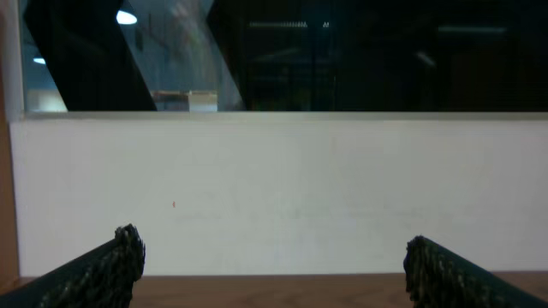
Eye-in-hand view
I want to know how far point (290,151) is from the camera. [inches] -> About 24.5 in.
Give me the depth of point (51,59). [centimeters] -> Maybe 59.9 cm.
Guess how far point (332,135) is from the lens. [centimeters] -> Estimated at 62.3 cm.
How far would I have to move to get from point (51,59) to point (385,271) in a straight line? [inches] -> Approximately 35.0 in.
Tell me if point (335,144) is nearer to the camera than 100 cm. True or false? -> True.
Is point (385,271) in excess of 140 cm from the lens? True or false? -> False.
